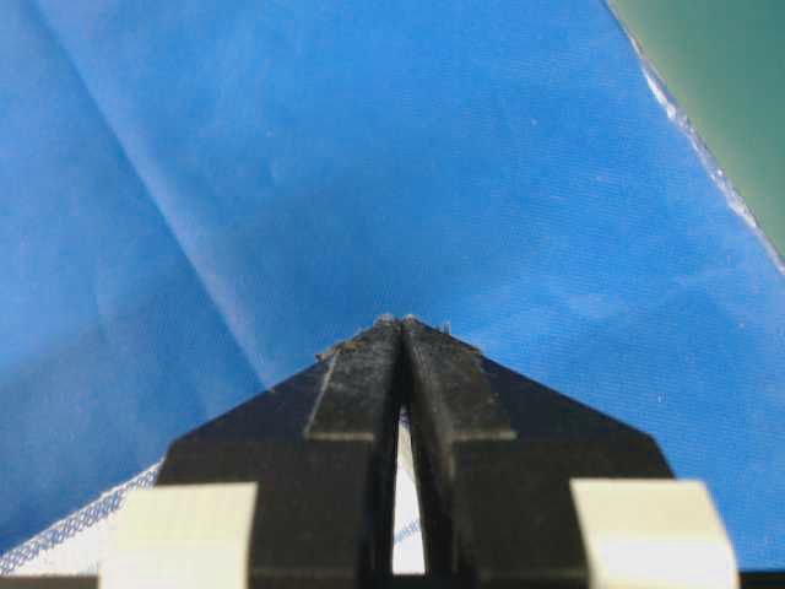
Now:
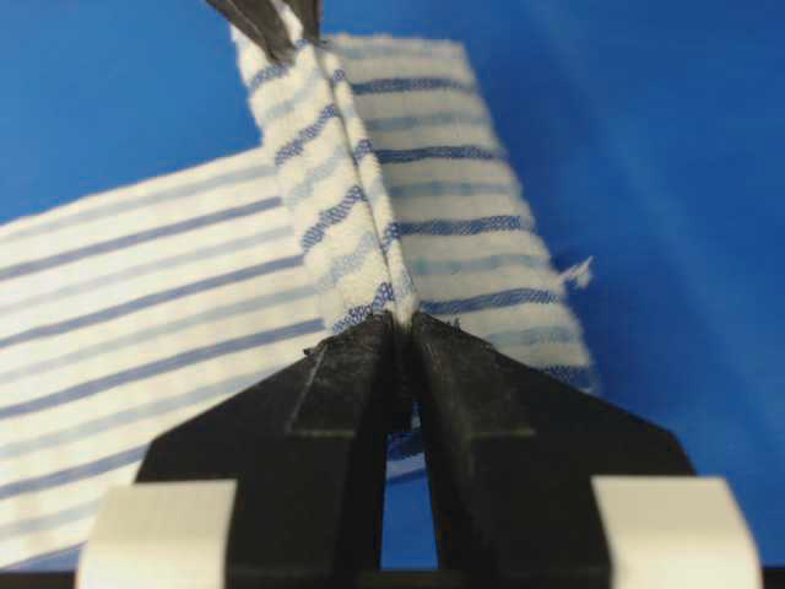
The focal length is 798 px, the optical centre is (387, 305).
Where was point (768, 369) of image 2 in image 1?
out of view
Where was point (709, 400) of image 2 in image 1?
out of view
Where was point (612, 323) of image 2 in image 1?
out of view
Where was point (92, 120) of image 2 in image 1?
out of view
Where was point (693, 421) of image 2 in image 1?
out of view
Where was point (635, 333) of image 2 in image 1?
out of view
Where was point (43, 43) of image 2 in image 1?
out of view
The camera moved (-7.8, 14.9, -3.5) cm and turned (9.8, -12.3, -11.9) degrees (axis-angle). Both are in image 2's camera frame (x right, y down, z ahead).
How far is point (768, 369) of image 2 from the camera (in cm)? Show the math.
In image 1: out of view, so can't triangulate
Estimated depth ≈ 25.3 cm
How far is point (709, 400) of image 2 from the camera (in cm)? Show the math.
In image 1: out of view, so can't triangulate
Estimated depth ≈ 25.1 cm
